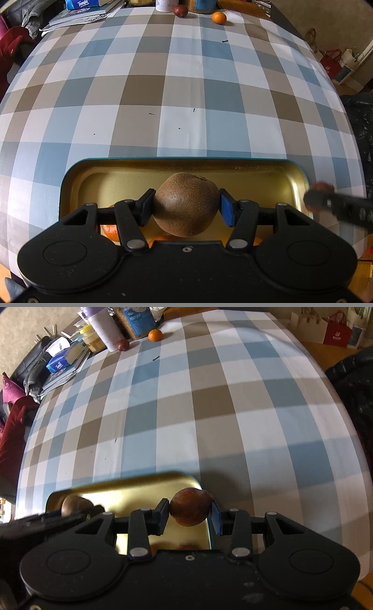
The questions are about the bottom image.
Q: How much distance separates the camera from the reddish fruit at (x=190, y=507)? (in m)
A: Looks like 0.130 m.
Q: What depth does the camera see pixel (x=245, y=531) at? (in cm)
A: Somewhere near 7.2 cm.
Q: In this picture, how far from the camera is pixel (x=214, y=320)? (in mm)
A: Depth: 364 mm.
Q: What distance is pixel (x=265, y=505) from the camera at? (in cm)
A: 20.3 cm from the camera.
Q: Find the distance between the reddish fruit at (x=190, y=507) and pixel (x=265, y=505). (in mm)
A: approx 122 mm
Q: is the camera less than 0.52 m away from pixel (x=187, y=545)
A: Yes.
